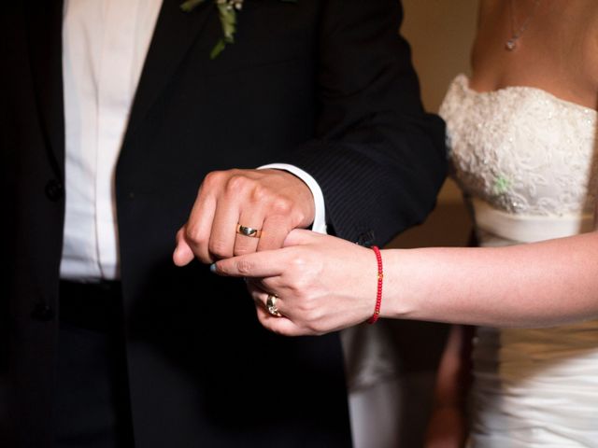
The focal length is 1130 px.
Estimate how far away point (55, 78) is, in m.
1.105
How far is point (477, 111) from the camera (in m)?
1.085
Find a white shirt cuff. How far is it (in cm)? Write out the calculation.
Position in the image: (314, 192)
Edge pixels: (285, 163), (325, 232)
Size in pixels = sqrt((325 - 285)**2 + (232 - 163)**2) = 80 px
Physical size ~ 6.8 cm
Distance = focal length * physical size / size in pixels = 1130 * 6.8 / 80 = 96.0 cm
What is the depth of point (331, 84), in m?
1.108
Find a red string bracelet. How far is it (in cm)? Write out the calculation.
Position in the image: (378, 287)
Edge pixels: (374, 323), (377, 245)
Size in pixels = sqrt((377 - 374)**2 + (323 - 245)**2) = 78 px
Physical size ~ 5.9 cm
Distance = focal length * physical size / size in pixels = 1130 * 5.9 / 78 = 85.5 cm
